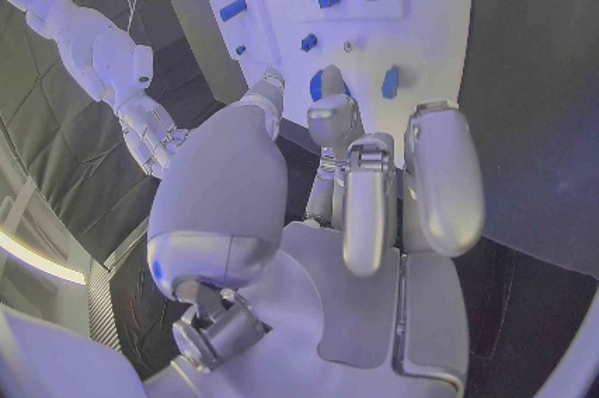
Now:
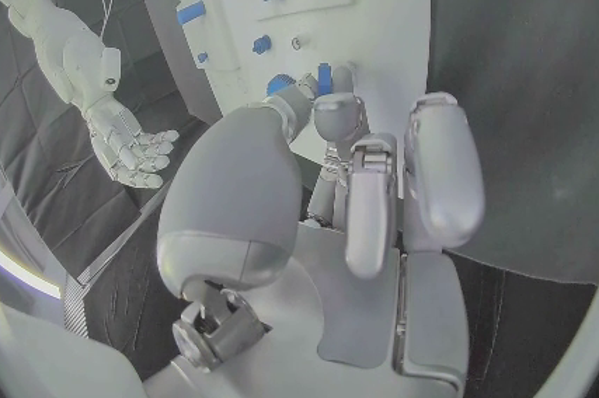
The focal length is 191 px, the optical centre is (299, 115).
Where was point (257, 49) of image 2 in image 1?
[305, 48]
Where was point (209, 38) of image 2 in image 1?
[249, 33]
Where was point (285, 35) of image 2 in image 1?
[336, 38]
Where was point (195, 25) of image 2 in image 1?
[235, 21]
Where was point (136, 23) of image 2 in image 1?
[157, 13]
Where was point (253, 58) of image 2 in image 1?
[298, 55]
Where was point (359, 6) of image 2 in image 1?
[409, 21]
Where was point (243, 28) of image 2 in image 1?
[288, 26]
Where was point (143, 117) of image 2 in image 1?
[167, 104]
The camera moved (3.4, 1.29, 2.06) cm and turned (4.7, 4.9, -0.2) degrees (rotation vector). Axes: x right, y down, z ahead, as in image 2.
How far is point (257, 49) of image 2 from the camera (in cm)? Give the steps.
In image 1: (305, 48)
Lens distortion: too large to triangulate
Depth by eye ≈ 19.6 cm
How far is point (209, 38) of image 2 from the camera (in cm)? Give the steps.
In image 1: (249, 33)
Lens distortion: too large to triangulate
Depth by eye ≈ 25.8 cm
